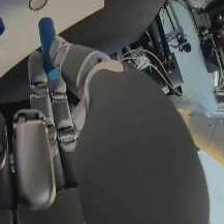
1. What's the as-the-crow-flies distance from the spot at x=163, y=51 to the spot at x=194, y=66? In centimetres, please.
228.2cm.
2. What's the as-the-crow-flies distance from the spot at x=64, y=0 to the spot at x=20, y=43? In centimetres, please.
8.9cm.
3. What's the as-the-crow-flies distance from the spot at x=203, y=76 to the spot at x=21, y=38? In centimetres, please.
303.6cm.
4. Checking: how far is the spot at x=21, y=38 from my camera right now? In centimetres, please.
16.0cm.
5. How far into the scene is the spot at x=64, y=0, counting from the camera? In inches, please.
5.8in.
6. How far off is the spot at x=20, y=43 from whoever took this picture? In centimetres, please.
16.9cm.
